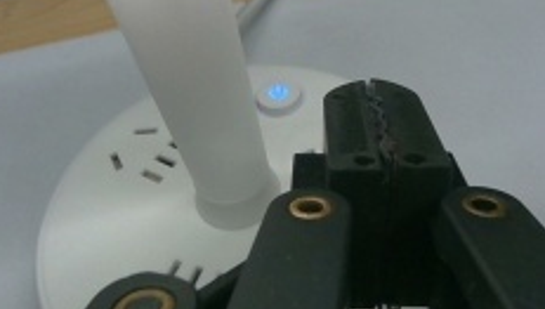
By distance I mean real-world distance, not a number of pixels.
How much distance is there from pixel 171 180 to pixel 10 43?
0.209m

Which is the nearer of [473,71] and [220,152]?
[220,152]

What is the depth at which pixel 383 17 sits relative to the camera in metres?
0.244

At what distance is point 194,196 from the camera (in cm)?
15.4

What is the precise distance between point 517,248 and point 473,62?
6.80 inches

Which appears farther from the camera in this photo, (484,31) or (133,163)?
(484,31)

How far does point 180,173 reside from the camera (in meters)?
0.162

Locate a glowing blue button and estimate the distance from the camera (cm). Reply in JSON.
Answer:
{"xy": [279, 97], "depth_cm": 17.3}

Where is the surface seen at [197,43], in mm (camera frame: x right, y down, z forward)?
(-15, -22, 100)

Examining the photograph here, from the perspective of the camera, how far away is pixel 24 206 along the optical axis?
203 millimetres

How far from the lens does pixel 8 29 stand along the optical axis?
0.323 meters

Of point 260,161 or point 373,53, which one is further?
point 373,53

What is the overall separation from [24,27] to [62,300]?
0.773 ft

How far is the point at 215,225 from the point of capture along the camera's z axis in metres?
0.146

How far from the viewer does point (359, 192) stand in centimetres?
7.6

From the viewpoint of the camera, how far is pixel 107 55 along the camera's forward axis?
255 mm

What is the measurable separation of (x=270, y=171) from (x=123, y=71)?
0.424 feet

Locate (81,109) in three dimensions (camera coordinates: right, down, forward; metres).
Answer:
(-0.084, -0.020, 0.233)
